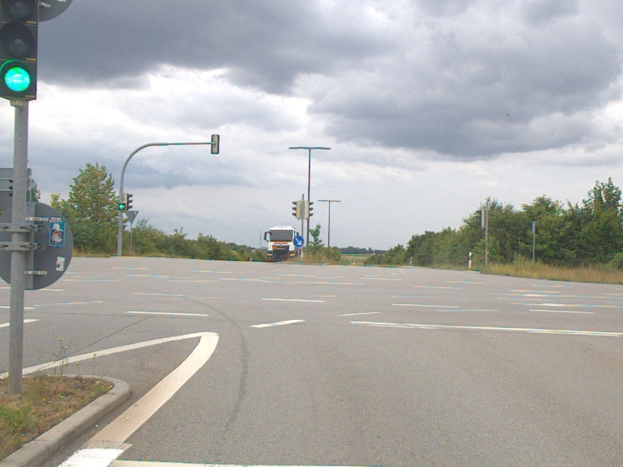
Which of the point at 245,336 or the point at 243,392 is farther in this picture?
the point at 245,336

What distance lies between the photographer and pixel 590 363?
1001 cm

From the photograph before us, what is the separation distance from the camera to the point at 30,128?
708cm

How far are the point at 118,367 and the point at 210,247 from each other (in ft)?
232

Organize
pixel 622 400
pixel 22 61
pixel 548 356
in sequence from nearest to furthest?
pixel 22 61 < pixel 622 400 < pixel 548 356

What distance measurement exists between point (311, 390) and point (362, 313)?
7606 mm

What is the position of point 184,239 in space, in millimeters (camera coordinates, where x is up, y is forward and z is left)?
(-454, 67048, 10435)

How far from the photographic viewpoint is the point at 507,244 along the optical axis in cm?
4703

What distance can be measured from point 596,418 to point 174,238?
59.6 m

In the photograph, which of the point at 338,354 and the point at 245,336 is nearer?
the point at 338,354

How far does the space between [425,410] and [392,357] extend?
3088 mm

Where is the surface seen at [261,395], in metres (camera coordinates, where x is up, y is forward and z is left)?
(-1.49, 7.78, 0.48)

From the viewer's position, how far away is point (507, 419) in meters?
6.84

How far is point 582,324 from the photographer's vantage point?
14.6 metres

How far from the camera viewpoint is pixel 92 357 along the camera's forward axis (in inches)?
381

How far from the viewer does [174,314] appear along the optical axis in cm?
1439

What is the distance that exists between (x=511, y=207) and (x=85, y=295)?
1447 inches

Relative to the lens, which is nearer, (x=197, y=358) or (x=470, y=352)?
(x=197, y=358)

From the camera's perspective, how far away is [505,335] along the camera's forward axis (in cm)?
1274

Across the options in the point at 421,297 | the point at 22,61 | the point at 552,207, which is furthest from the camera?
the point at 552,207

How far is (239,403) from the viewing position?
24.2 feet

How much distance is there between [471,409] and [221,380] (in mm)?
2719

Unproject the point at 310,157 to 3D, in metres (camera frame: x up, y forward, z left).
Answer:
(4.46, 49.12, 0.06)
